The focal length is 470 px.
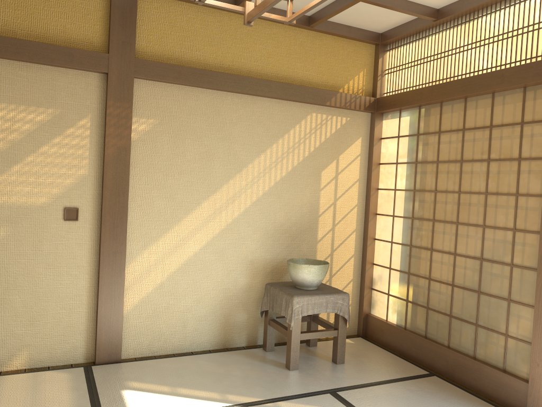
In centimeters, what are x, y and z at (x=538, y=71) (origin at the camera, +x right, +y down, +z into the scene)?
(176, -87, 310)

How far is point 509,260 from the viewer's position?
3.33 m

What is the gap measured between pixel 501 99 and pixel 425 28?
1.08m

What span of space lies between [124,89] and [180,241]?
128 cm

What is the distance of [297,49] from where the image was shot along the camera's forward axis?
429cm

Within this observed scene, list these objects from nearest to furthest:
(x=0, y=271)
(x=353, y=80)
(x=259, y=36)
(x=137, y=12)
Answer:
1. (x=0, y=271)
2. (x=137, y=12)
3. (x=259, y=36)
4. (x=353, y=80)

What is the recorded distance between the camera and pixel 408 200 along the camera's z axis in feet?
14.0

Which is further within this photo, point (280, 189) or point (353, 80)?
point (353, 80)

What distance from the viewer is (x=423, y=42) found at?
13.7 feet

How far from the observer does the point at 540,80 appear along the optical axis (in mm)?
3077

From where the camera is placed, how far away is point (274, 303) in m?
3.91

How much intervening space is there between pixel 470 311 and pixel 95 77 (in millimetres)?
3382

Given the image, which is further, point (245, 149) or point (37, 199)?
point (245, 149)

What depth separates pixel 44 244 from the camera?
348cm

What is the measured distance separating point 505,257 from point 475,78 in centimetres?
135

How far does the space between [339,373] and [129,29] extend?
3.11 meters

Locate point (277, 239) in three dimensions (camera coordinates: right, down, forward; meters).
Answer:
(0.06, 0.33, 4.30)

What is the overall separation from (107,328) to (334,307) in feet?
5.88

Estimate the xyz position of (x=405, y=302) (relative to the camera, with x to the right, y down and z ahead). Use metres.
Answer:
(1.22, 0.90, 4.27)

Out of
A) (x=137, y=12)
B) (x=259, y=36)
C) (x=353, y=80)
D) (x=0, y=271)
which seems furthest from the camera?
(x=353, y=80)

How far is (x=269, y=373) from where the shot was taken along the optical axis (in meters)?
3.61

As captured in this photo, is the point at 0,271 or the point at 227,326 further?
the point at 227,326

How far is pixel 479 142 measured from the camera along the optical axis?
11.8 ft
